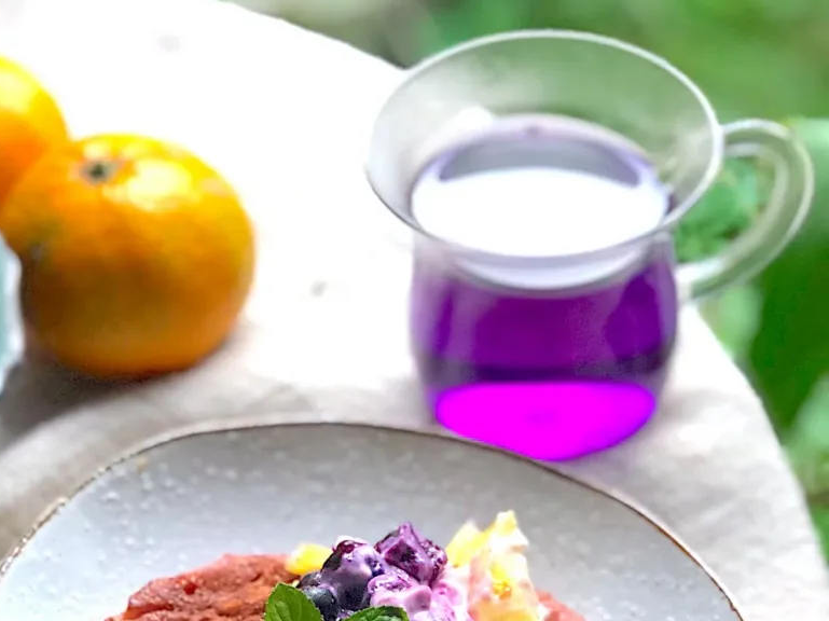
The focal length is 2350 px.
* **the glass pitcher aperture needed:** 11.3 cm
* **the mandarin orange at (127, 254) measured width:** 7.6 cm
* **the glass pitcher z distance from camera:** 66.0 cm
